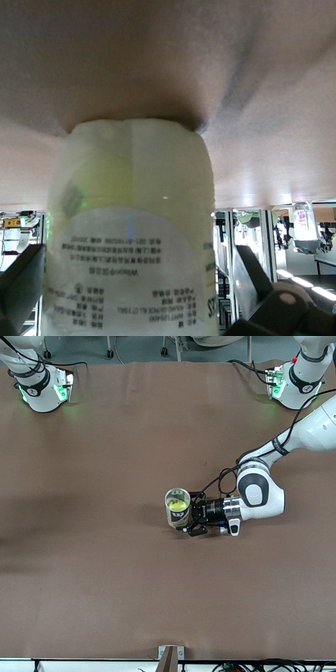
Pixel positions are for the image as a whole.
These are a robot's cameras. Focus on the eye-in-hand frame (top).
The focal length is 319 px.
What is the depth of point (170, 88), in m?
0.10
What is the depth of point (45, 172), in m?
0.27
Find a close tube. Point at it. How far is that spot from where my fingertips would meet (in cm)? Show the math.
Where the fingertips would meet: pixel (139, 262), depth ~ 16.4 cm
Close tube: pixel (132, 230), depth ~ 10.8 cm
Forward = object depth - fingertip depth = 10.8 - 16.4 = -5.6 cm
Right of the fingertips ~ 0.1 cm
Down from the fingertips ~ -3.2 cm
Distance = sqrt(forward**2 + right**2 + down**2) = sqrt((-5.6)**2 + 0.1**2 + (-3.2)**2) = 6.5 cm
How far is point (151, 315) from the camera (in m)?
0.10
